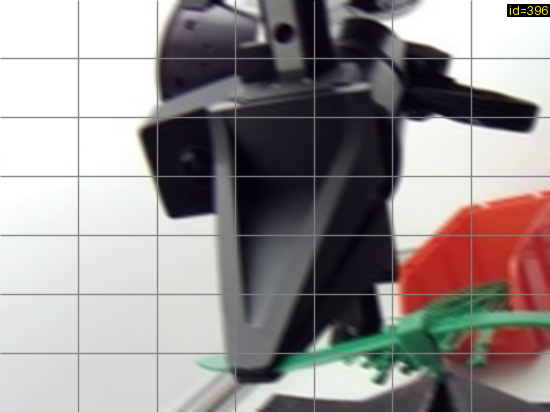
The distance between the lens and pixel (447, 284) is 64.8 cm.
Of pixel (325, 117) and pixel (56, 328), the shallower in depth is pixel (325, 117).
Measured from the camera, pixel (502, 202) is 67.8 cm away.
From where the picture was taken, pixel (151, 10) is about 82.1 cm away.
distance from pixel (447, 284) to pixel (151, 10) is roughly 60.4 cm
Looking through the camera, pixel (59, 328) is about 64.6 cm away.
